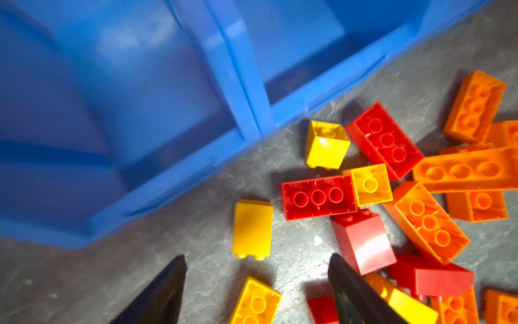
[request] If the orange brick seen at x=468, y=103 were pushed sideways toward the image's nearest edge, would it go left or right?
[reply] Right.
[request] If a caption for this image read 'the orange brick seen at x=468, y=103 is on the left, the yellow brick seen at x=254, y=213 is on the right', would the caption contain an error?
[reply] Yes.
